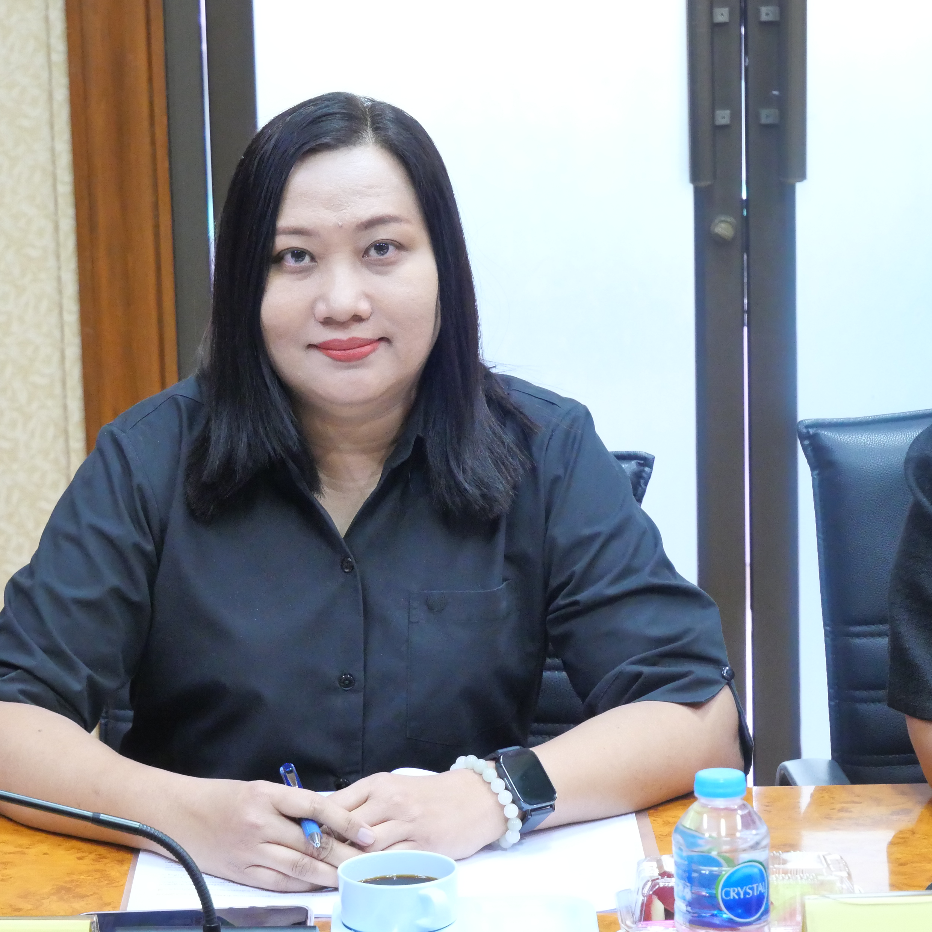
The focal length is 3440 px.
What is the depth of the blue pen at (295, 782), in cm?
245.1
